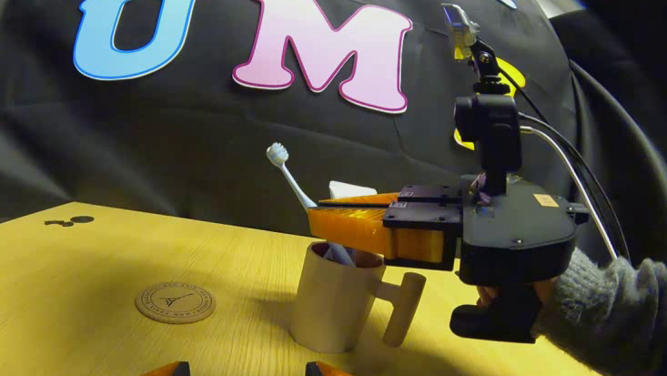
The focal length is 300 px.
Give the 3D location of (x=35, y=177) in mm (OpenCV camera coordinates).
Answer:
(-721, -81, 443)

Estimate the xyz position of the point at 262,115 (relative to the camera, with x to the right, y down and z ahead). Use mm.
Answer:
(-133, -169, 560)

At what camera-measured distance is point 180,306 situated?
26.1 centimetres

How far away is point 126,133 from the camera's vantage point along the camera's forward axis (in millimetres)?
515

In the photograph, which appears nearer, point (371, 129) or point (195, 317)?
point (195, 317)

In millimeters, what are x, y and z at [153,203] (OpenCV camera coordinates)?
(-411, 28, 579)

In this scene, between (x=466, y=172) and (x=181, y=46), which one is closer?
(x=181, y=46)

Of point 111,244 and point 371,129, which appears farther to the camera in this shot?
point 371,129

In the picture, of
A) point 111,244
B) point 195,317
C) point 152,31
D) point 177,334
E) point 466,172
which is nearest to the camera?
point 177,334

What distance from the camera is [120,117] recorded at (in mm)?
499

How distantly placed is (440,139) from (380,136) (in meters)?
0.150

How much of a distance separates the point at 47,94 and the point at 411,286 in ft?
2.746

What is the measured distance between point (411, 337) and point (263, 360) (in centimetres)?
18.8

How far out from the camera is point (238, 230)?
598 millimetres

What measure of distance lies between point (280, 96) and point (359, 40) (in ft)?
0.749

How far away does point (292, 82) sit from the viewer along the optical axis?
554 mm

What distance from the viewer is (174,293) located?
283 mm

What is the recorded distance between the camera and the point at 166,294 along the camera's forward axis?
276 millimetres

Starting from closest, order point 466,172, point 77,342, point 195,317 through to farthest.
point 77,342 → point 195,317 → point 466,172

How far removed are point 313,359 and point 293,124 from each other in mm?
478

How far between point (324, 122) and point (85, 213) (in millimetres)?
579

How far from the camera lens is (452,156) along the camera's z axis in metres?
0.649

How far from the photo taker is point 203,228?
0.563 meters
